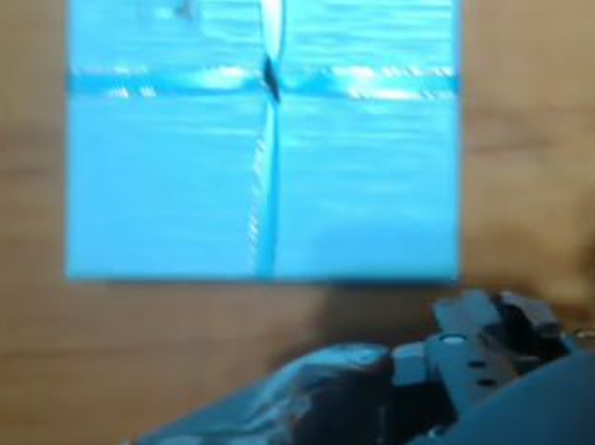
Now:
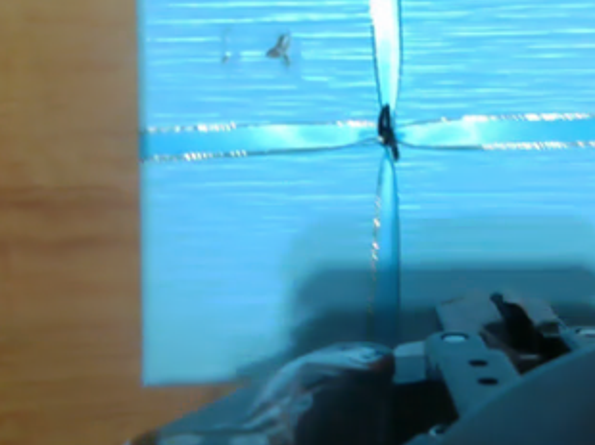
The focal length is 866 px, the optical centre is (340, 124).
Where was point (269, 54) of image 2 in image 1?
[176, 12]
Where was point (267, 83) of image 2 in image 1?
[174, 36]
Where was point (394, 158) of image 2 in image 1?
[275, 101]
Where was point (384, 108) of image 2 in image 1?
[268, 59]
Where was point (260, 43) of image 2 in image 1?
[168, 2]
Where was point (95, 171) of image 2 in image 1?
[42, 112]
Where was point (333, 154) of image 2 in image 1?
[226, 96]
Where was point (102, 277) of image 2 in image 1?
[46, 202]
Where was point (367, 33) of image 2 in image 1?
out of view
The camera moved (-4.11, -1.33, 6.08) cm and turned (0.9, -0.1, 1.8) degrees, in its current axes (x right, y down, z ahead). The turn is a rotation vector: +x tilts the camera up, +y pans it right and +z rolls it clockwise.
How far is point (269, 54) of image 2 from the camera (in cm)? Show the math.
Match in image 1: (176, 12)
Lens distortion: small
With the camera's turn undone = (176, 12) rotated by (-0.9, 0.1, -1.8) degrees = (175, 31)
Shift in x = 175 − 269 = -94 px
Pixels from centre = 175 − 340 = -165 px
Depth = (focal length × move right − pixels from centre × move ahead) ÷ shift = (866 × (-4.11) − (-165) × 6.08) ÷ (-94) = (-3559.26 − (-1003.2)) ÷ (-94) = -2556.06 ÷ (-94) = 27.2 cm
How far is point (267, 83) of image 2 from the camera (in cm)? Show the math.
Match in image 1: (174, 36)
Lens distortion: small
With the camera's turn undone = (174, 36) rotated by (-0.9, 0.1, -1.8) degrees = (173, 55)
Shift in x = 173 − 267 = -94 px
Pixels from centre = 173 − 340 = -167 px
Depth = (focal length × move right − pixels from centre × move ahead) ÷ shift = (866 × (-4.11) − (-167) × 6.08) ÷ (-94) = (-3559.26 − (-1015.36)) ÷ (-94) = -2543.9 ÷ (-94) = 27.1 cm
